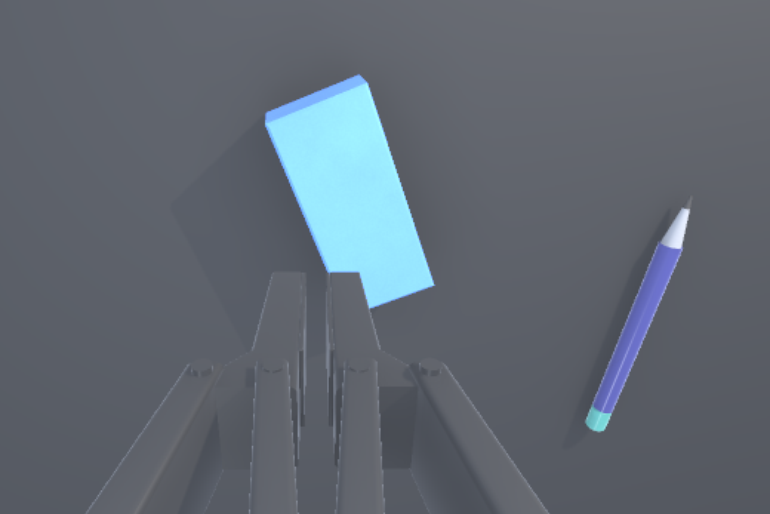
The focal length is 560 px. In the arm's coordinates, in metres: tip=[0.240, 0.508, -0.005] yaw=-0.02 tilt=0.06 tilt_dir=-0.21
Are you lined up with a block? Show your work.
Block: at (350, 188)
Where the gripper would land: (305, 213)
Gap right in the picture ≈ 0.016 m
Gap up in the picture ≈ 0.018 m
Picture right, in the arm's axes = (cos(yaw), sin(yaw)) = (cos(-0.02), sin(-0.02)) = (1.000, -0.020)
Picture up, in the arm's axes = (-sin(yaw), cos(yaw)) = (0.020, 1.000)
Move = gap right * picture right + gap up * picture up = 0.016 * (1.000, -0.020) + 0.018 * (0.020, 1.000) = (0.016, 0.018) m
Goal = tip + move = (0.240, 0.508) + (0.016, 0.018) = (0.256, 0.526) m
Length of the move = sqrt(0.016^2 + 0.018^2) = 0.024 m
Lined up (within 0.02 m)? 0.024 >= 0.02, so no
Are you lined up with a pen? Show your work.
Pen: at (638, 320)
Where the gripper would land: (305, 213)
Gap right in the picture ≈ 0.156 m
Gap up in the picture ≈ -0.055 m
Picture right, in the arm's axes = (cos(yaw), sin(yaw)) = (cos(-0.02), sin(-0.02)) = (1.000, -0.020)
Picture up, in the arm's axes = (-sin(yaw), cos(yaw)) = (0.020, 1.000)
Move = gap right * picture right + gap up * picture up = 0.156 * (1.000, -0.020) + (-0.055) * (0.020, 1.000) = (0.155, -0.058) m
Goal = tip + move = (0.240, 0.508) + (0.155, -0.058) = (0.395, 0.450) m
Length of the move = sqrt(0.155^2 + (-0.058)^2) = 0.165 m
Lined up (within 0.02 m)? 0.165 >= 0.02, so no
